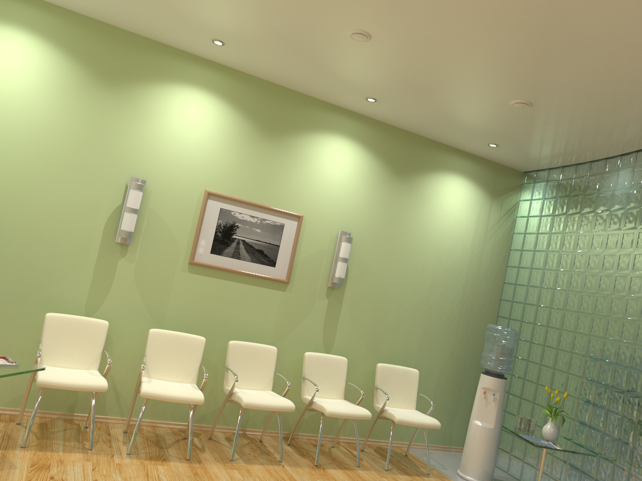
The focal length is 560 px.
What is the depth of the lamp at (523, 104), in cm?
460.2
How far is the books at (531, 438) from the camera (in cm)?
483.5
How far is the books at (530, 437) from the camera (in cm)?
485.3
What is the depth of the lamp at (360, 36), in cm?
398.2
